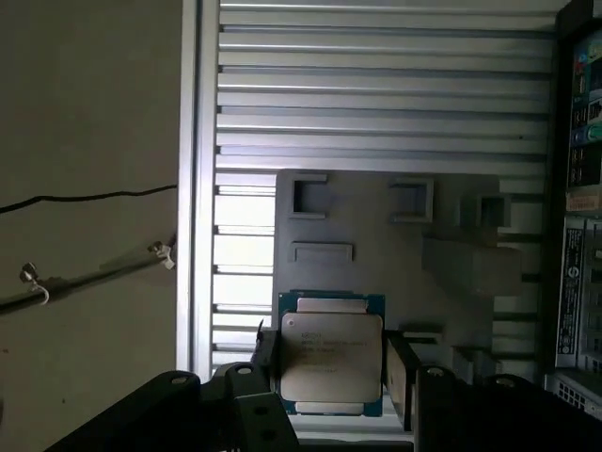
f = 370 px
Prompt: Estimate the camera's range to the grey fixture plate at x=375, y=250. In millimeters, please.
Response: About 363 mm.

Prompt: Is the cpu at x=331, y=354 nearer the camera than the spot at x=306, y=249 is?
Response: Yep.

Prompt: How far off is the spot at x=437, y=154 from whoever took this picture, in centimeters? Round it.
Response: About 36 cm.

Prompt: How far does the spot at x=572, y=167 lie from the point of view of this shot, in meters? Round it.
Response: About 0.34 m.

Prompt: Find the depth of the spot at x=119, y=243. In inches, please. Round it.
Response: About 47 in.

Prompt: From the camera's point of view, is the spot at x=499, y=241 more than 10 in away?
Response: Yep.

